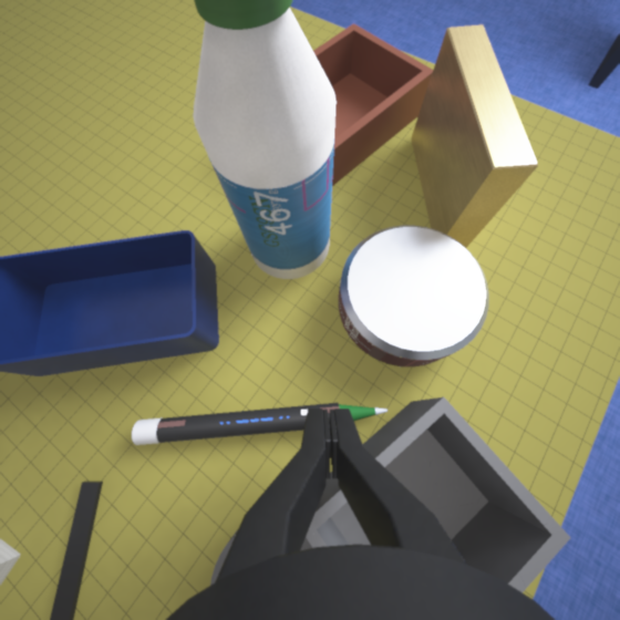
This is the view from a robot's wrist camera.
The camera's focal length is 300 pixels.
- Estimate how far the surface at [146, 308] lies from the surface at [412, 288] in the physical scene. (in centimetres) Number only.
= 17.6
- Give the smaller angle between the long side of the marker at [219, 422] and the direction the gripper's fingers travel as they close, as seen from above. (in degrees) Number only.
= 5
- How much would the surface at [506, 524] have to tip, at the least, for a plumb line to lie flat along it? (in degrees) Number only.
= 0
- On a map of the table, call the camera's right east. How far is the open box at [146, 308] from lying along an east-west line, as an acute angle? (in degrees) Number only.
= 8
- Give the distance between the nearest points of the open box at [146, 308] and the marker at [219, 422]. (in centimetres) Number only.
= 3.7
